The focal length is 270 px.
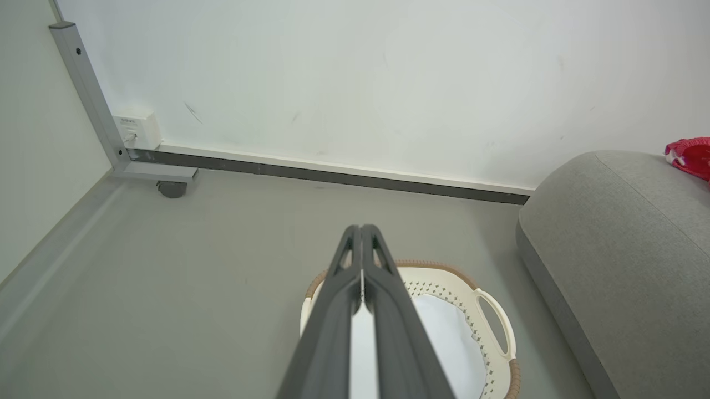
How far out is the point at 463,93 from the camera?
0.676 m

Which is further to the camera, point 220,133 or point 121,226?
point 220,133

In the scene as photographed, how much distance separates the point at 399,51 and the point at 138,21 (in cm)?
57.5

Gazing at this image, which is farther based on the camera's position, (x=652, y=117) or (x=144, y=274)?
(x=652, y=117)

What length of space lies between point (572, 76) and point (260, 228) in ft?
2.838

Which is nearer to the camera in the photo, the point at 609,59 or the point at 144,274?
the point at 144,274

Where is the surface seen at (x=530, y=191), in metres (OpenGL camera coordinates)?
(0.587, 0.070, -0.891)

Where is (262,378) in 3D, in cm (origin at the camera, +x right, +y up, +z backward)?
(-15.2, -27.4, -43.7)

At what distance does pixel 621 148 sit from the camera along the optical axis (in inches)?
30.83

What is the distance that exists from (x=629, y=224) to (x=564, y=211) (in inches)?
4.77

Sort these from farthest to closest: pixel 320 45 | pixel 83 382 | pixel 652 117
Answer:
pixel 652 117 > pixel 320 45 > pixel 83 382

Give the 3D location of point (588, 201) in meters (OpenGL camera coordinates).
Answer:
(0.446, 0.021, -0.501)

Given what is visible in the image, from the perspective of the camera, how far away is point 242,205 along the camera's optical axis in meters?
0.719

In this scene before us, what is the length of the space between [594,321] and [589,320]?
1.0 cm

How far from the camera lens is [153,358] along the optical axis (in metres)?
0.430

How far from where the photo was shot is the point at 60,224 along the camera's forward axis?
498mm

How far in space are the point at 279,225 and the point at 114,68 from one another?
1.775 ft

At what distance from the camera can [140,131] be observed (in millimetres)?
672

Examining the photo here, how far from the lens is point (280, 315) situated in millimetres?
520

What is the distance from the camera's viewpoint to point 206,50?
0.599 m

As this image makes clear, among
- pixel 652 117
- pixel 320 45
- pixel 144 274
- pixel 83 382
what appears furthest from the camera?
pixel 652 117

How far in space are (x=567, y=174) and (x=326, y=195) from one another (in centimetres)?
58.9

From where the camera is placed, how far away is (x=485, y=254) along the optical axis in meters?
0.735
